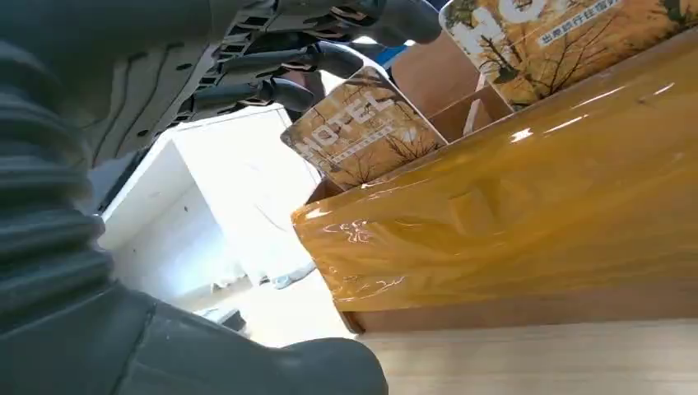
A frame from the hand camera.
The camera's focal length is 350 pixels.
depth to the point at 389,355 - 5.6 in
